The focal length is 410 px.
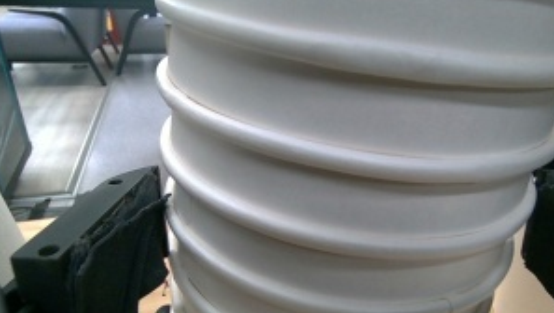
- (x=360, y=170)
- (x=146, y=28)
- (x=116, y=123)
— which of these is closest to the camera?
(x=360, y=170)

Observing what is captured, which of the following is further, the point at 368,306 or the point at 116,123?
the point at 116,123

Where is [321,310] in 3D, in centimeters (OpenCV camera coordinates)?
(0.7, 2.4, 6.1)

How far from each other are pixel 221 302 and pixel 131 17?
364.9cm

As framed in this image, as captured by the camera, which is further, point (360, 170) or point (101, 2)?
point (101, 2)

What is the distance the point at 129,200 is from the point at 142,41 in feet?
12.089

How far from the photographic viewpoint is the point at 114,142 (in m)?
2.224

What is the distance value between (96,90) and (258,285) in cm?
329.9

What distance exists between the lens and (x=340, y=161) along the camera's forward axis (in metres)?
0.052

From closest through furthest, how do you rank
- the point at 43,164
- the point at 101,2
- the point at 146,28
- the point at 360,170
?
the point at 360,170 → the point at 101,2 → the point at 43,164 → the point at 146,28

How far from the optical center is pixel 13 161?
66.37 inches

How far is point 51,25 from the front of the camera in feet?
9.515

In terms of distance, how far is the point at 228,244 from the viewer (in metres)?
0.067

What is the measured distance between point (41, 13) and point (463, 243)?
351.9cm

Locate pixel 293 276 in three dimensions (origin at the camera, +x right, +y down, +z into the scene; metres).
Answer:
(0.003, 0.019, 0.063)

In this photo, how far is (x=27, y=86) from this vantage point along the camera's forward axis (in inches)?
121.14

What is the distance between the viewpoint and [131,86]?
10.355 ft

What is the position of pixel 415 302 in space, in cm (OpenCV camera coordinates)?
(2.2, 2.4, 6.2)

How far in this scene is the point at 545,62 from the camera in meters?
0.051

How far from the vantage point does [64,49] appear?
9.705 feet

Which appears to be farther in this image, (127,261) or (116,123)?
(116,123)

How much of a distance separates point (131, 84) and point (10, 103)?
4.996 feet
